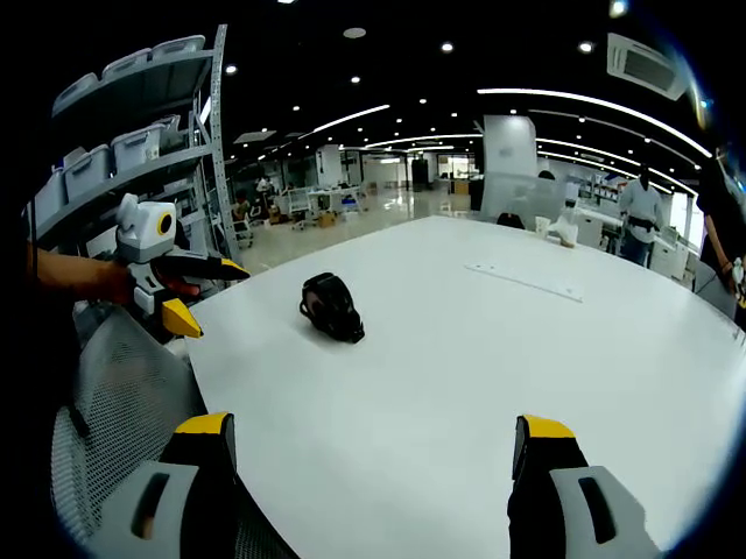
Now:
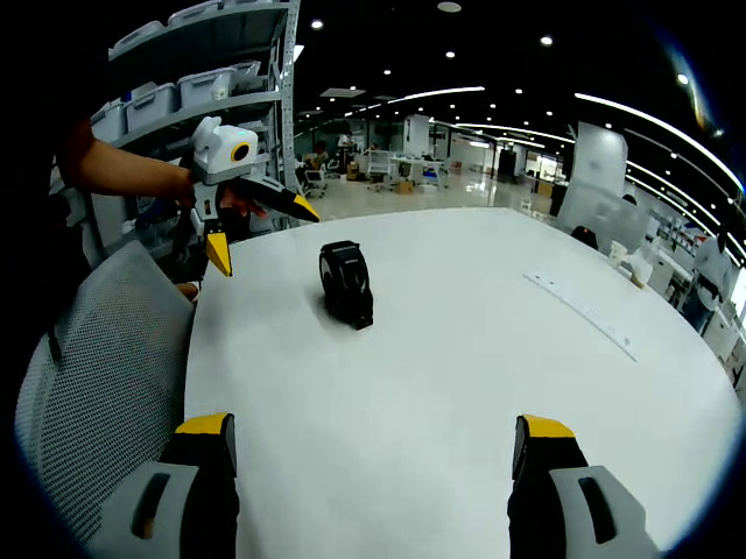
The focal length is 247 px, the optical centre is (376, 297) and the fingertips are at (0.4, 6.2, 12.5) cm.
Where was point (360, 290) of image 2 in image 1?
[348, 310]
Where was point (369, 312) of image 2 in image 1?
[359, 327]
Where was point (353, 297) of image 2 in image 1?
[343, 317]
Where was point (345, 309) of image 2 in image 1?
[339, 328]
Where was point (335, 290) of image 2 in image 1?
[325, 315]
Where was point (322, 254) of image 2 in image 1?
[306, 288]
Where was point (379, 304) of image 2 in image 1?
[362, 320]
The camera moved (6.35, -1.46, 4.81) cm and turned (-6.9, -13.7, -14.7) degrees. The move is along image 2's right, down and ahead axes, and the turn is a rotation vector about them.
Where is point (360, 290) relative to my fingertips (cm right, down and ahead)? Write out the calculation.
Match in image 1: (348, 310)
Lens distortion: small
With the camera's turn undone = (348, 310) rotated by (6.9, 13.7, 14.7) degrees = (408, 280)
Disparity in x = 408 - 360 = 48 px
Pixels from centre = 408 - 376 = 32 px
Depth = (focal length * move right - pixels from centre * move ahead) / disparity = (247 * 6.35 - 32 * 4.81) / 48 = (1568.45 - 153.92) / 48 = 1414.53 / 48 = 29.5 cm
Right of the camera = (x - centre x) * depth / focal length = (360 - 376) * 29.5 / 247 = -1.9 cm
Down from the camera = (y - centre y) * depth / focal length = (290 - 297) * 29.5 / 247 = -0.8 cm
Offset = (right, down, depth) - fingertips = (-1.9, -0.8, 29.5) - (0.4, 6.2, 12.5) = (-2.3, -7.0, 17.0) cm
Is that point where the fingertips would close? no
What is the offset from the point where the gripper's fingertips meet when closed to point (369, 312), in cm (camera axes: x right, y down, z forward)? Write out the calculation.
Match in image 1: (359, 327)
Lens distortion: small
With the camera's turn undone = (359, 327) rotated by (6.9, 13.7, 14.7) degrees = (415, 300)
Disparity in x = 415 - 369 = 46 px
Pixels from centre = 415 - 376 = 39 px
Depth = (focal length * move right - pixels from centre * move ahead) / disparity = (247 * 6.35 - 39 * 4.81) / 46 = (1568.45 - 187.59) / 46 = 1380.86 / 46 = 30.0 cm
Right of the camera = (x - centre x) * depth / focal length = (369 - 376) * 30.0 / 247 = -0.9 cm
Down from the camera = (y - centre y) * depth / focal length = (312 - 297) * 30.0 / 247 = 1.8 cm
Offset = (right, down, depth) - fingertips = (-0.9, 1.8, 30.0) - (0.4, 6.2, 12.5) = (-1.3, -4.4, 17.5) cm
Is that point where the fingertips would close? no
